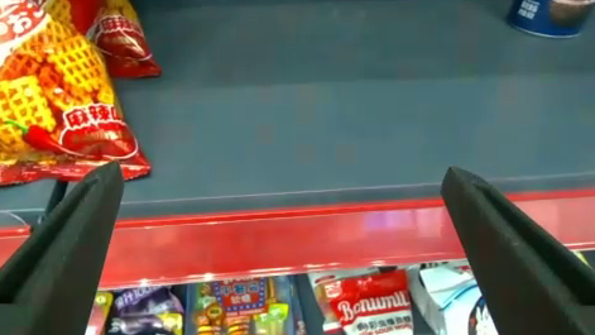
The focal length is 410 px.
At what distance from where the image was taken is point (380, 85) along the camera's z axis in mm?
298

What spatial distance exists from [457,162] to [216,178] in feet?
0.433

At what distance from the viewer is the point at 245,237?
8.03 inches

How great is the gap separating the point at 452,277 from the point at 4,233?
1.593 ft

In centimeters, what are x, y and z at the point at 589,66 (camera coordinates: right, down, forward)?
(21.7, -7.5, 34.1)

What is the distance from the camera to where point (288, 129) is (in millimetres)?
251

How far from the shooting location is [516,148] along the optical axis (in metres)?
0.254

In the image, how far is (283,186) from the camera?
0.700ft

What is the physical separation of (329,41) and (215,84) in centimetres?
10.8

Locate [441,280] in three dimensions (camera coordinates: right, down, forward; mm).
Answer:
(174, 138, 521)

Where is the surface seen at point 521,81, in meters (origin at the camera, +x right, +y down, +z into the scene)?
(0.156, -0.060, 0.315)

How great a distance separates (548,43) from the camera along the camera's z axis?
36.5 centimetres

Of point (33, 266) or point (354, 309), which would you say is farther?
point (354, 309)

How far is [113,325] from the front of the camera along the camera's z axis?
480 millimetres

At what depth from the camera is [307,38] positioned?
0.345 metres

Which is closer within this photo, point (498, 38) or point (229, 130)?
point (229, 130)

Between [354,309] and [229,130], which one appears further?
[354,309]

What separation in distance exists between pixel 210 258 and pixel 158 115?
4.02 inches

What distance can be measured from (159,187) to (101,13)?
0.416 feet

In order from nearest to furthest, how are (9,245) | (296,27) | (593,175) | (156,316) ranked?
(9,245), (593,175), (296,27), (156,316)

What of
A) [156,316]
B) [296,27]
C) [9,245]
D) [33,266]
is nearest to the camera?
[33,266]

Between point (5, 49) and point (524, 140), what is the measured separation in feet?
0.920

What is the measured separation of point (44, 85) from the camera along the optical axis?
0.188 m
